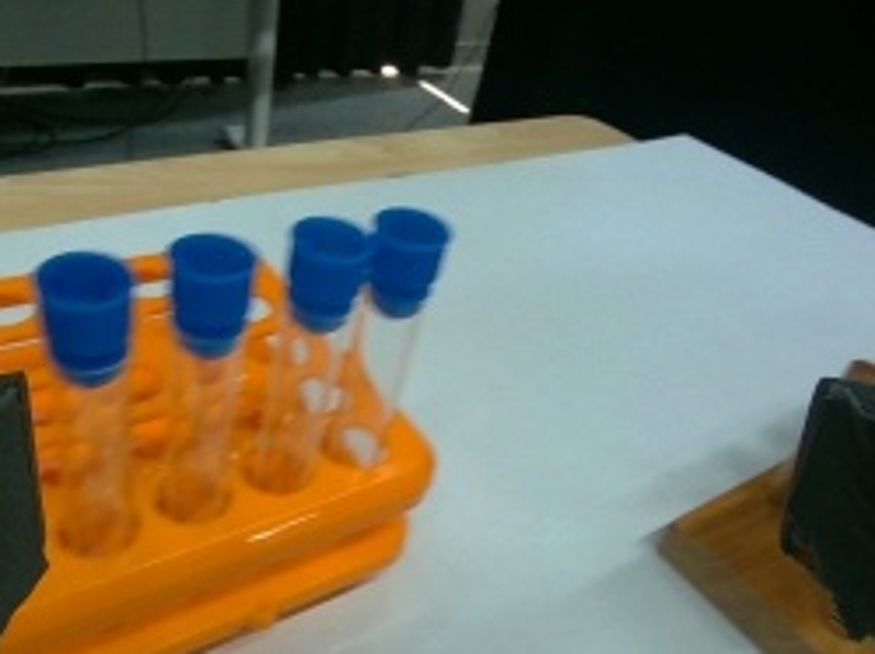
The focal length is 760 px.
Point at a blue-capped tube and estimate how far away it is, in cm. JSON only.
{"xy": [327, 253], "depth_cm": 14.4}
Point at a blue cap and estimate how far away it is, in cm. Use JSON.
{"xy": [211, 260], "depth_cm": 13.6}
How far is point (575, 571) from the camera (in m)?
0.24
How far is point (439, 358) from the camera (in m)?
0.32
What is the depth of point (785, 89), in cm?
105.8
